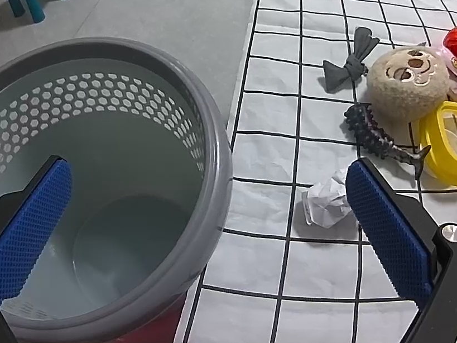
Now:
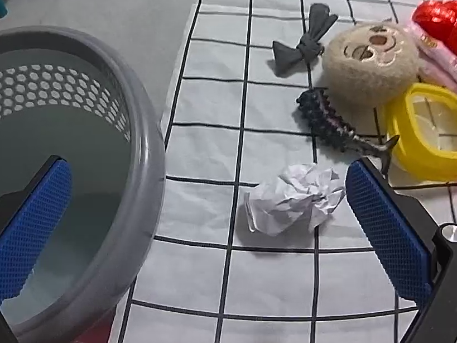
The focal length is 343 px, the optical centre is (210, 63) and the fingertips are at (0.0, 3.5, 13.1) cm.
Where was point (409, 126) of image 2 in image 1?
[439, 139]
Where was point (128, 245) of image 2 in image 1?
[204, 236]
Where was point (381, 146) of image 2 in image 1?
[415, 155]
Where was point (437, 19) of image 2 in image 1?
out of view
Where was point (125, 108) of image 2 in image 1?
[193, 116]
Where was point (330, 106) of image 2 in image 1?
[373, 119]
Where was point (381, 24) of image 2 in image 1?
[418, 48]
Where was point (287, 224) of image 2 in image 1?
[339, 218]
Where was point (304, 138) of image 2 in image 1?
[351, 146]
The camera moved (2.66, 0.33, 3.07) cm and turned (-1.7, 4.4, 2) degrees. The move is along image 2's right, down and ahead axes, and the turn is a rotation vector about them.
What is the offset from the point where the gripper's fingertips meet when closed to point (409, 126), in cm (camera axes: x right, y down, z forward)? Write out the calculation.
In image 1: (439, 139)
Lens distortion: too large to triangulate
Estimated depth ≈ 17.9 cm
Right of the camera ≈ 12.0 cm
Down from the camera ≈ 3.8 cm
Offset = (right, down, depth) − fingertips = (12.0, 3.8, 17.9) − (0.0, 3.5, 13.1) = (12.0, 0.3, 4.8) cm
If I closed now, would that point be between the fingertips? no
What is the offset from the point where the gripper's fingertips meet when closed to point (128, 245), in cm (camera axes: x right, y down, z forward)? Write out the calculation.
In image 1: (204, 236)
Lens distortion: too large to triangulate
Estimated depth ≈ 14.7 cm
Right of the camera ≈ -4.0 cm
Down from the camera ≈ 8.9 cm
Offset = (right, down, depth) − fingertips = (-4.0, 8.9, 14.7) − (0.0, 3.5, 13.1) = (-4.0, 5.4, 1.6) cm
If I closed now, would that point be between the fingertips? no
